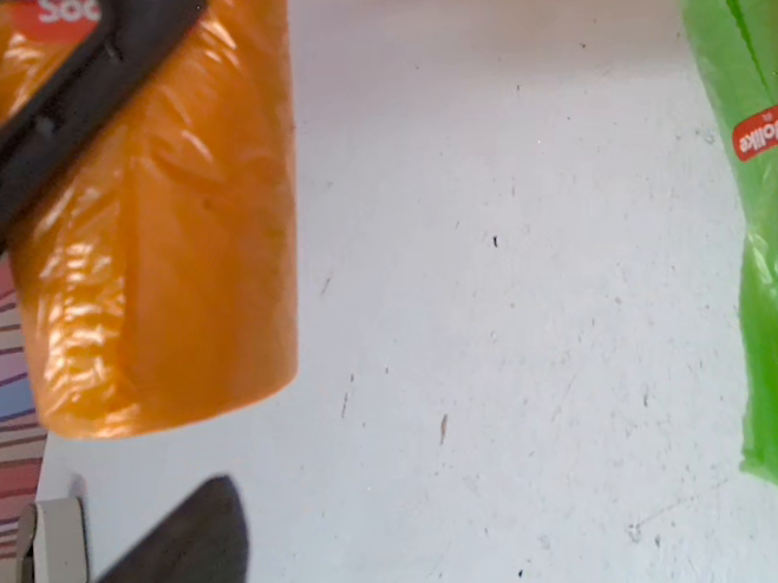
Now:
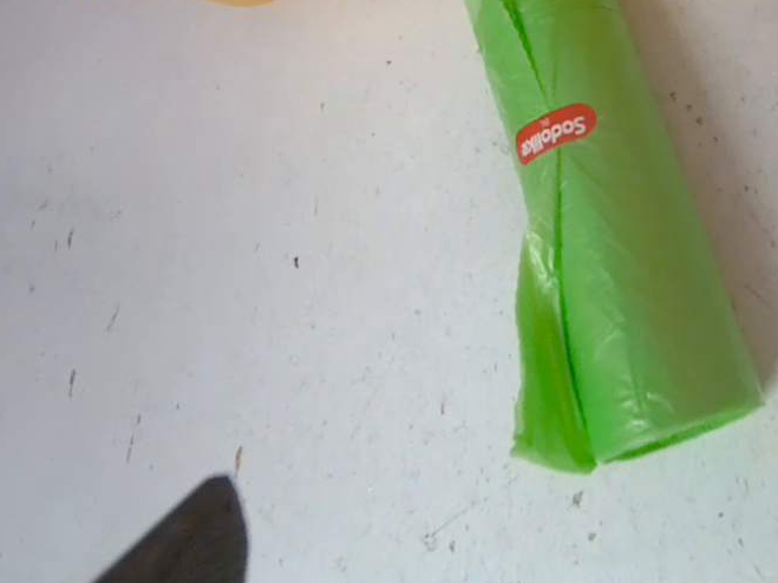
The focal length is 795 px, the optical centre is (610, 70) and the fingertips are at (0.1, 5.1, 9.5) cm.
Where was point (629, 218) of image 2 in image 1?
out of view
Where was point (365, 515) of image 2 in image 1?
[567, 496]
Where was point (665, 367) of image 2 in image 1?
out of view
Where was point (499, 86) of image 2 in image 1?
[712, 75]
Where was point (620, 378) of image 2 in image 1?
out of view
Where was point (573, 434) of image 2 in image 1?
out of view
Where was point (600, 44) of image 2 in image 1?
out of view
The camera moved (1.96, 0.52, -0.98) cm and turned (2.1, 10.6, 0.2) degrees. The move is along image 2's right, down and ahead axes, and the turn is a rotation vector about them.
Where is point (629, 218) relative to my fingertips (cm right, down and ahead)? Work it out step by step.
Same point in image 1: out of view, so can't triangulate
Depth ~ 19.8 cm
Right of the camera ~ 0.5 cm
Down from the camera ~ 3.4 cm
From the fingertips = (right, down, depth) - fingertips = (0.5, 3.4, 19.8) - (0.1, 5.1, 9.5) = (0.4, -1.7, 10.3) cm
Between the fingers? no
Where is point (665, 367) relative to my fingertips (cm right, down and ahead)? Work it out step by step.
Same point in image 1: out of view, so can't triangulate
Depth ~ 18.2 cm
Right of the camera ~ 1.3 cm
Down from the camera ~ 6.4 cm
From the fingertips = (right, down, depth) - fingertips = (1.3, 6.4, 18.2) - (0.1, 5.1, 9.5) = (1.2, 1.3, 8.7) cm
Between the fingers? no
